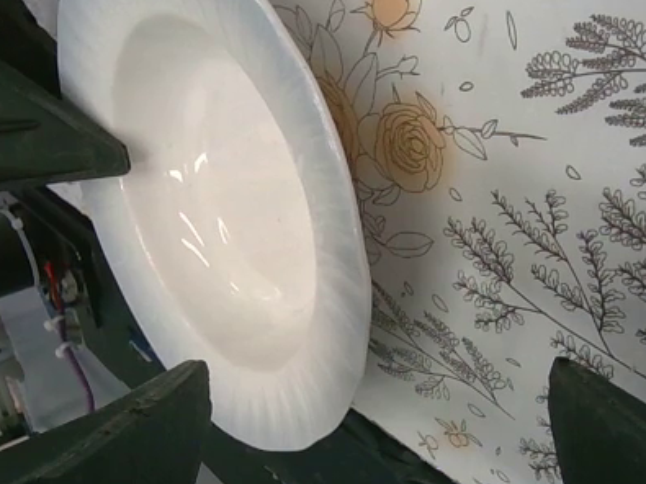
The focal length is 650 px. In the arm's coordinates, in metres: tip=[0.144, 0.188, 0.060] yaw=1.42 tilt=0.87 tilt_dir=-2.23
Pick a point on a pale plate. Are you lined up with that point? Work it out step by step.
Pale plate: at (229, 233)
Where the gripper would land if lowered vertically: (506, 301)
Offset right in the image ≈ -0.126 m
Offset up in the image ≈ -0.014 m (measured parallel to the ground, though from here the point appears above the landing spot)
Image right, in the arm's axes = (cos(yaw), sin(yaw)) = (cos(1.42), sin(1.42)) = (0.150, 0.989)
Image up, in the arm's axes = (-sin(yaw), cos(yaw)) = (-0.989, 0.150)
Move = offset right * image right + offset up * image up = -0.126 * (0.150, 0.989) + (-0.014) * (-0.989, 0.150) = (-0.005, -0.127) m
New position = tip + move = (0.144, 0.188) + (-0.005, -0.127) = (0.139, 0.061) m
Length of the move = sqrt((-0.005)^2 + (-0.127)^2) = 0.127 m
Lined up (within 0.02 m)? 0.127 >= 0.02, so no
